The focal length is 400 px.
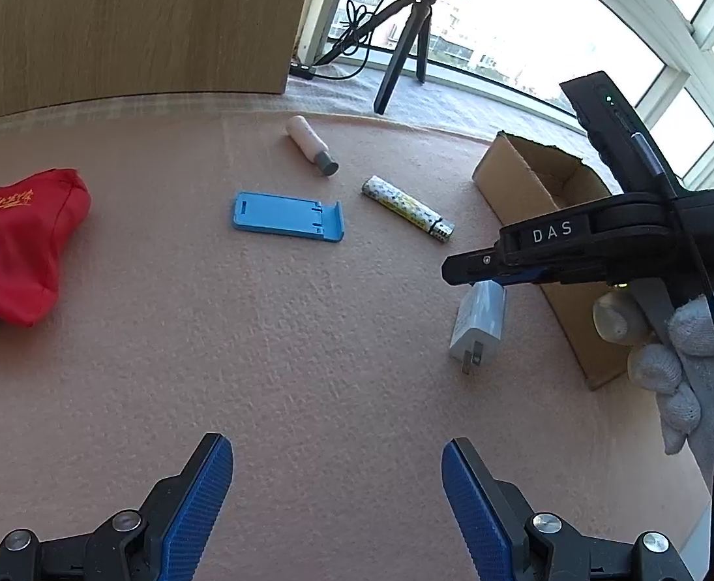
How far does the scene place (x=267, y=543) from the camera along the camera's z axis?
154mm

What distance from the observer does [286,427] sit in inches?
7.62

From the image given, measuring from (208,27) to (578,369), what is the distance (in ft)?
1.538

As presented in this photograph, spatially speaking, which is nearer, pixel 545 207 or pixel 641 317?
pixel 641 317

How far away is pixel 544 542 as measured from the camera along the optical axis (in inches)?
2.49

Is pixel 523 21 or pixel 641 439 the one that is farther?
pixel 523 21

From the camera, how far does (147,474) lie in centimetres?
15.5

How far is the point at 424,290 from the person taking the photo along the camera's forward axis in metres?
0.286

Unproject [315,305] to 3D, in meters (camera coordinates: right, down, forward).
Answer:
(-0.026, 0.009, 0.246)

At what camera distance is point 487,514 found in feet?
0.247

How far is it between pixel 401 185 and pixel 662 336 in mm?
258

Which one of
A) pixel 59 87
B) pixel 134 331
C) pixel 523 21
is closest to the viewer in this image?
pixel 134 331

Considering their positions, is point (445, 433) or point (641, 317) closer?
point (641, 317)

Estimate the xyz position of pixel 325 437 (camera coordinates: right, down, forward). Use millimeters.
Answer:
(-16, 75, 197)

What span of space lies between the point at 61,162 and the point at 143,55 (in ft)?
0.483

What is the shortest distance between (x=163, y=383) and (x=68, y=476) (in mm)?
71

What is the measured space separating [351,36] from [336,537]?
0.535 metres

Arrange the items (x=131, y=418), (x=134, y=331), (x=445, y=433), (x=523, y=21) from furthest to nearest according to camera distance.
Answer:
(x=523, y=21), (x=445, y=433), (x=134, y=331), (x=131, y=418)

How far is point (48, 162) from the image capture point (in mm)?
249

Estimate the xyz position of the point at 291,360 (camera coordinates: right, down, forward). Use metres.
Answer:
(-0.036, 0.038, 0.219)

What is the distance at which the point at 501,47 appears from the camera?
623 millimetres

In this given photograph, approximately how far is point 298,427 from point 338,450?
2.4 cm

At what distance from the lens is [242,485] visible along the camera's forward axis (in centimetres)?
16.8
